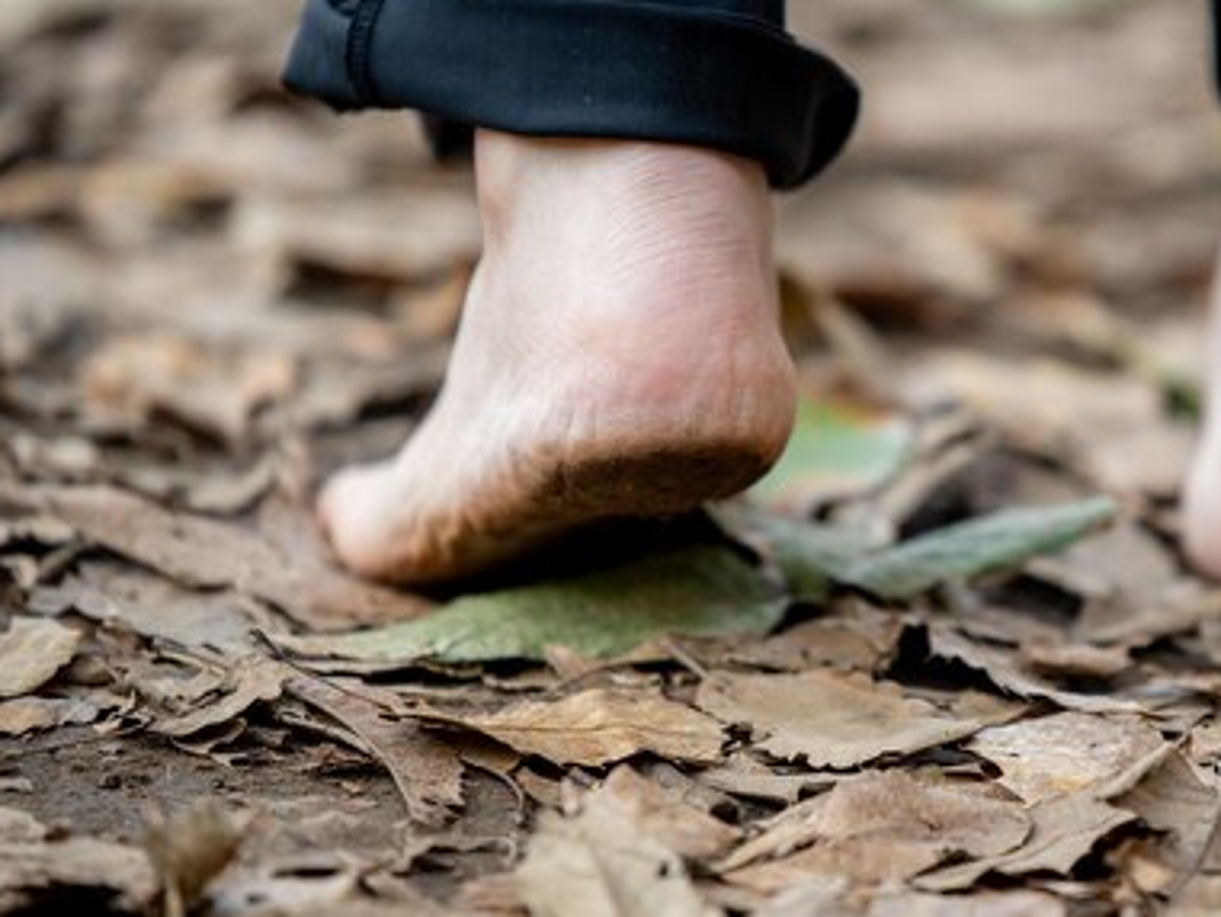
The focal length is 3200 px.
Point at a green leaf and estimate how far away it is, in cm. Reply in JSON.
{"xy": [584, 614], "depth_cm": 81.4}
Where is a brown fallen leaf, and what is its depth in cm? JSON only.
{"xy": [219, 556], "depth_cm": 85.3}
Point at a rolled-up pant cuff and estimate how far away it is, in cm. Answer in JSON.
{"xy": [575, 72], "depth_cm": 75.0}
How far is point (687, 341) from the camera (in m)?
0.761
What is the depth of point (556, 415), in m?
0.764
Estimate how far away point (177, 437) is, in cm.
96.2
